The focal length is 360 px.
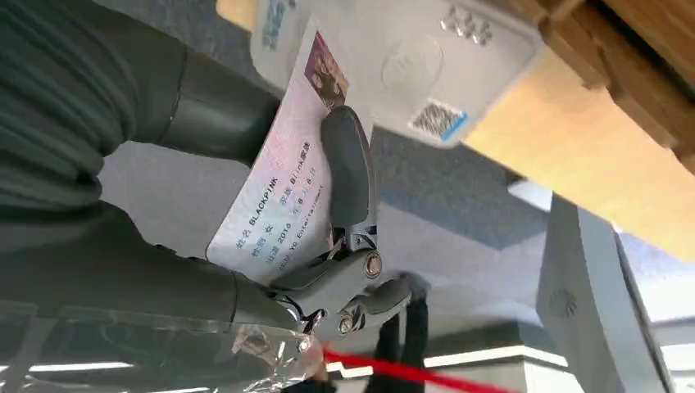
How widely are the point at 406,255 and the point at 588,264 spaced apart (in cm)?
111.8

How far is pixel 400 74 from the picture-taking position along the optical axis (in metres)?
0.172

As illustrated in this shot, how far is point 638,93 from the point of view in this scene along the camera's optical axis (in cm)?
10.0

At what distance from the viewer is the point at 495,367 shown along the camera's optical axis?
296.4cm

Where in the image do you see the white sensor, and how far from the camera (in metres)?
[410,58], 0.165 metres

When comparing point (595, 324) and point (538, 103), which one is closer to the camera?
point (538, 103)

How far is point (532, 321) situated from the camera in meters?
2.961

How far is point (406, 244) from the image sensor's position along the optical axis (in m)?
2.014

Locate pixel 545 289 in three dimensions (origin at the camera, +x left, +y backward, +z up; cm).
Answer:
(-66.0, -117.9, -30.3)

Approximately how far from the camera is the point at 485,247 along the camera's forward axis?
6.427 ft

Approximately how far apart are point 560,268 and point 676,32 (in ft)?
4.010

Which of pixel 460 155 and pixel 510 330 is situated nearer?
pixel 460 155

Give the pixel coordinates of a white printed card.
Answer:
(286, 188)

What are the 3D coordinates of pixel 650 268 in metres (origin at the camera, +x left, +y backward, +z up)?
(-1.689, -1.961, -0.387)

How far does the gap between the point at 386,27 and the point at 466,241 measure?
189.3 centimetres

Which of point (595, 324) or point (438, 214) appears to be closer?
point (595, 324)

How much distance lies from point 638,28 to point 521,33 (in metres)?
0.040

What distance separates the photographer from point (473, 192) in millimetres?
1554

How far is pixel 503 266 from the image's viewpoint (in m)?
2.149
